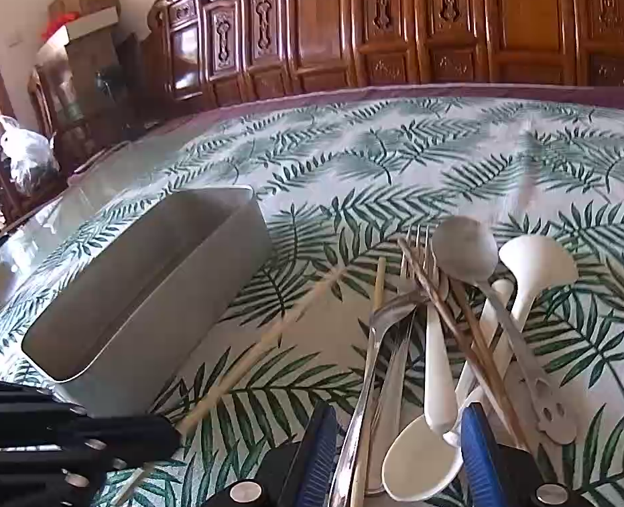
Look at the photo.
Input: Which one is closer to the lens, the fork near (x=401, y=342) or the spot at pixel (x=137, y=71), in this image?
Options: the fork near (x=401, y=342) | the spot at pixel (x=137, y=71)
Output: the fork near (x=401, y=342)
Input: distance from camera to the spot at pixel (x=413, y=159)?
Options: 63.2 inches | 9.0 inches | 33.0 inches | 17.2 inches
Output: 17.2 inches
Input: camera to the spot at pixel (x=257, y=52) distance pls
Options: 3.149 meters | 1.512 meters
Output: 1.512 meters
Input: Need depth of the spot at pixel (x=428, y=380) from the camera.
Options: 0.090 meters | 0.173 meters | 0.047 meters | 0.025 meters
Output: 0.173 meters
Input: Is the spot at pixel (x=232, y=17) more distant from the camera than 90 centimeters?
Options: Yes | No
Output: Yes
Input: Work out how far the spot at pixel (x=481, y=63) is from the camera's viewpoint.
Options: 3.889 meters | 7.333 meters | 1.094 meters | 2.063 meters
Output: 1.094 meters
